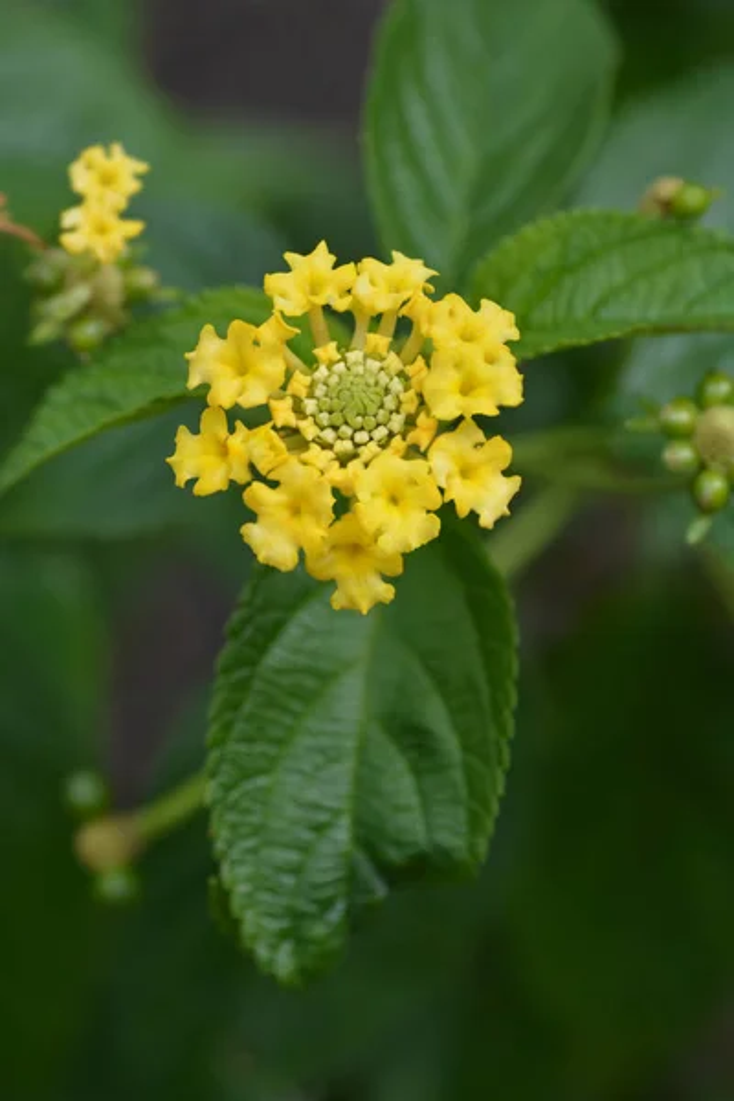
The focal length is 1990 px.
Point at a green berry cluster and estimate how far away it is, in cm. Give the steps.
Location: (87, 298)
Edge pixels: (33, 305), (167, 290)
Size in the image = √((167 - 33)² + (305 - 290)²) = 135 px
Real size ≈ 1.3 cm
Depth = focal length × real size / size in the image = 1990 × 1.3 / 135 = 19.2 cm
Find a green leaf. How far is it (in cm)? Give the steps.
Location: (356, 744)
Edge pixels: (250, 945), (470, 531)
Size in the image = √((470 - 250)² + (945 - 531)²) = 469 px
Real size ≈ 4.2 cm
Depth = focal length × real size / size in the image = 1990 × 4.2 / 469 = 17.8 cm
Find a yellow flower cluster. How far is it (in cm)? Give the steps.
Location: (356, 419)
Edge pixels: (243, 536), (485, 301)
Size in the image = √((485 - 243)² + (536 - 301)²) = 337 px
Real size ≈ 2.8 cm
Depth = focal length × real size / size in the image = 1990 × 2.8 / 337 = 16.5 cm
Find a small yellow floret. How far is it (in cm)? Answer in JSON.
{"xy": [474, 472], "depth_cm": 16.6}
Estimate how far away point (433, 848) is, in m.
0.179
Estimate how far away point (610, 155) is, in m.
0.240
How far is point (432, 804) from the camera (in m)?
0.179
